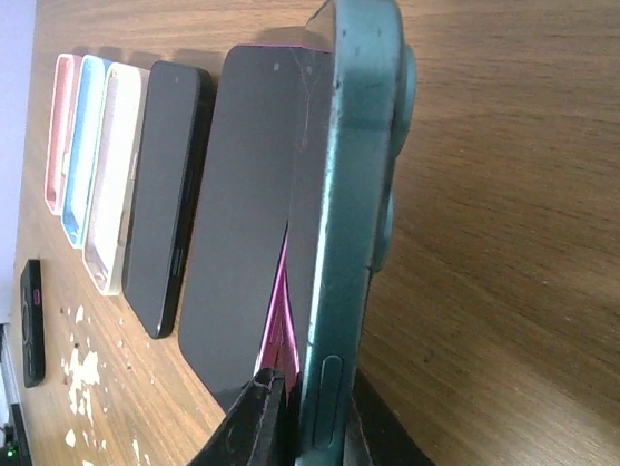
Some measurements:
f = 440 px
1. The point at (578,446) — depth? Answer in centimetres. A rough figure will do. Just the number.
9
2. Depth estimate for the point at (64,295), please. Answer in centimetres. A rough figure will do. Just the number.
44
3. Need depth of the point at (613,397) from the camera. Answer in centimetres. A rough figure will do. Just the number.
8
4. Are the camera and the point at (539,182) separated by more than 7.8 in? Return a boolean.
false
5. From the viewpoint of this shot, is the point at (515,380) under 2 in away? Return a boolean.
false
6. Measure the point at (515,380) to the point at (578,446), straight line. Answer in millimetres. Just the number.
17
